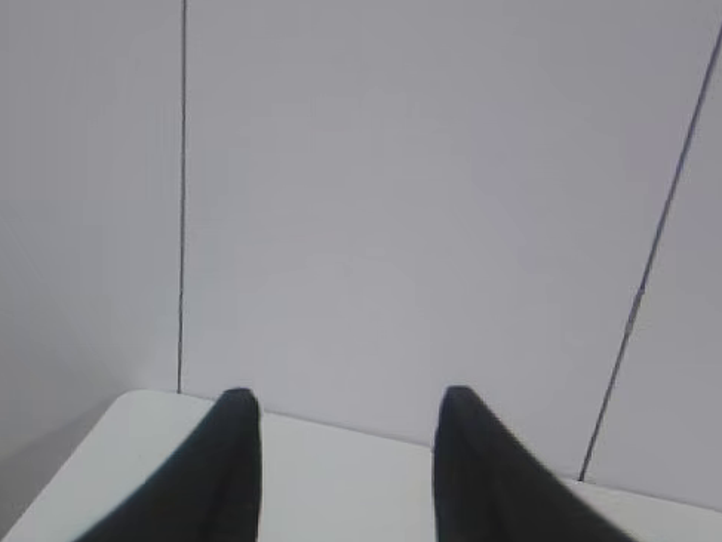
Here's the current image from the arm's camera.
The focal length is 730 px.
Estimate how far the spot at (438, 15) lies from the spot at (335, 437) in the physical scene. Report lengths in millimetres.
347 millimetres.
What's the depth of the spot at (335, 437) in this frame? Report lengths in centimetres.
61.7 centimetres.
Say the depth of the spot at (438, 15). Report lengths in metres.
0.464 metres.
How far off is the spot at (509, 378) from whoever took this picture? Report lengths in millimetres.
579 millimetres.
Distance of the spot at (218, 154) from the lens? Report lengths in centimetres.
52.0 centimetres.
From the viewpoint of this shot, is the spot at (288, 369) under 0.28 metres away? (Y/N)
N.
